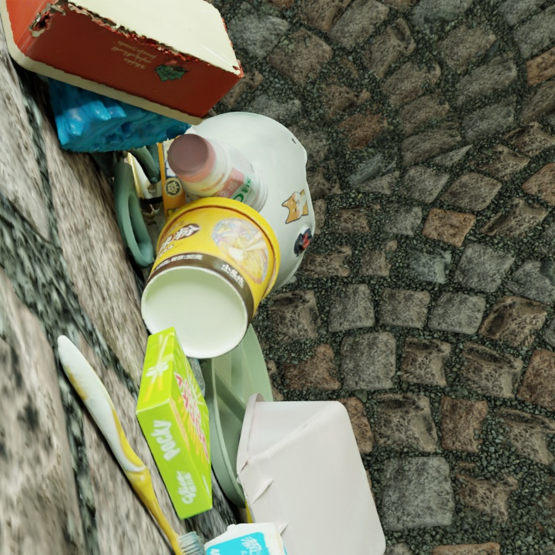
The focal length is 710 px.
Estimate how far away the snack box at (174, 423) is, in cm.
53.1
